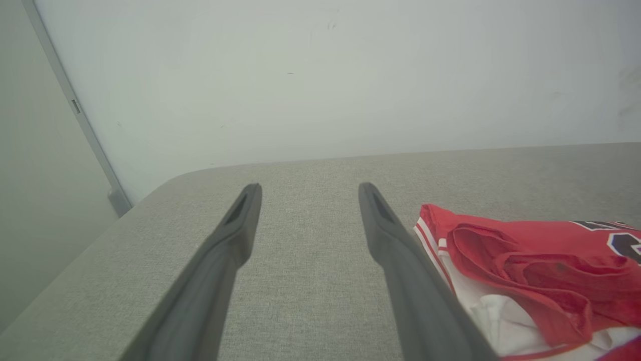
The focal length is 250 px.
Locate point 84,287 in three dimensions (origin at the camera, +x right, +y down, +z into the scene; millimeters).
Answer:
(-278, 137, 274)

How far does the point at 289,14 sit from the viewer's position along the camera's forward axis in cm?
54.4

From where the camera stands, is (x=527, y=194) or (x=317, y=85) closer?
(x=527, y=194)

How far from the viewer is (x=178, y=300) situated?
0.198 feet

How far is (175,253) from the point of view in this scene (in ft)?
0.984

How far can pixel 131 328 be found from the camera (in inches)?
8.68

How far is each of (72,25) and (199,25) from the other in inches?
13.46

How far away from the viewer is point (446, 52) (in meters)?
0.556

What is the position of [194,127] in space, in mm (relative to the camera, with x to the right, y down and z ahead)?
(-358, -127, 693)

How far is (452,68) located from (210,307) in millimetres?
674

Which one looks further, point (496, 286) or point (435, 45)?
point (435, 45)

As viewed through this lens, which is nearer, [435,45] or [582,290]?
[582,290]

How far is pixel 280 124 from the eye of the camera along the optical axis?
66.7 centimetres

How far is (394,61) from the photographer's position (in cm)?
57.4

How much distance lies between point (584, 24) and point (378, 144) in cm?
52.8

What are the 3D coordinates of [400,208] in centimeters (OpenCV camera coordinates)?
(10.7, 4.9, 32.4)

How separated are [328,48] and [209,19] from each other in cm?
28.5

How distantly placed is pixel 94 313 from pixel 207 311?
291 mm

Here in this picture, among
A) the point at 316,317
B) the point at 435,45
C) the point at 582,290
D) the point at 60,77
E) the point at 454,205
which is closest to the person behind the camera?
the point at 582,290

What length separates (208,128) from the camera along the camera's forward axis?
69.2 centimetres

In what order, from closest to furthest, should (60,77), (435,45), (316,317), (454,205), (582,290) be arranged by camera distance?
(582,290), (316,317), (454,205), (435,45), (60,77)

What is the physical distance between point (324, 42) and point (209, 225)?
18.36 inches

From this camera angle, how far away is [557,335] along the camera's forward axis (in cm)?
14.1
